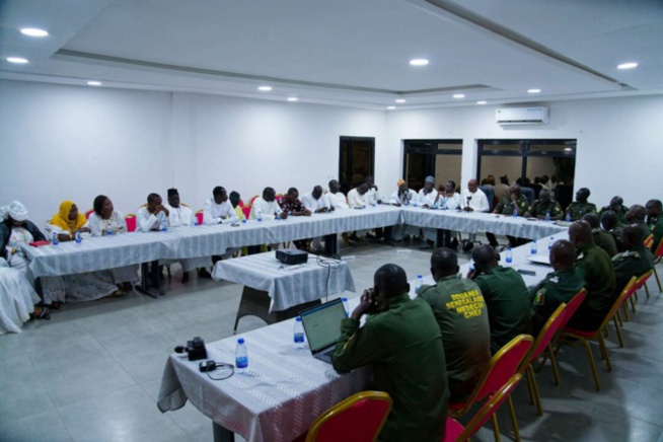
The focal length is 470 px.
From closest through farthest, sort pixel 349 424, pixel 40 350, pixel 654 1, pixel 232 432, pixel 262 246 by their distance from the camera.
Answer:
1. pixel 349 424
2. pixel 232 432
3. pixel 654 1
4. pixel 40 350
5. pixel 262 246

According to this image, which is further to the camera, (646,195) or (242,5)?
(646,195)

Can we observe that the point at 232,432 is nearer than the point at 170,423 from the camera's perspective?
Yes

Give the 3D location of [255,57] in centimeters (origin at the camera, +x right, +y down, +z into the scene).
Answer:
(-81, -175, 504)

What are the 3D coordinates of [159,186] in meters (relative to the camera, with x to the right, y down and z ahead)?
(-3.04, -0.62, 8.32)

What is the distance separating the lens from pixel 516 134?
9508mm

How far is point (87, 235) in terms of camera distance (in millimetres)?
5449

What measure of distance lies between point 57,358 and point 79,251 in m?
1.23

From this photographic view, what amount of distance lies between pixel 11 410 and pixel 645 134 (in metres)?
9.34

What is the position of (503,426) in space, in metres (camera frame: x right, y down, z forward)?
(1.08, 1.29, 2.96)

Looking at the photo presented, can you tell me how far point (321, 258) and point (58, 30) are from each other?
286 cm

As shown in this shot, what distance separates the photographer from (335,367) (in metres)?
2.19

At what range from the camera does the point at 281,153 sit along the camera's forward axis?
32.2 ft

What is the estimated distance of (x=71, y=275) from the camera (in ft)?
17.1

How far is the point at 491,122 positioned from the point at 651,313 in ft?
18.7

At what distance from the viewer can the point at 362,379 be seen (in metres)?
2.34

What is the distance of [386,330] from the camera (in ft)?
6.48

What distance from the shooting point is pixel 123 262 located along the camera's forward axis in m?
5.05

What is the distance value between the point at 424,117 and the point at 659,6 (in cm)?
832

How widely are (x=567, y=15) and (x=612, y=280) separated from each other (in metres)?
1.95

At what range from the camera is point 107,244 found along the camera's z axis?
5.03 meters

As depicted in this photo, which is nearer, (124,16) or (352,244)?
(124,16)

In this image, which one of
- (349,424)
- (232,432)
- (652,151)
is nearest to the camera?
(349,424)
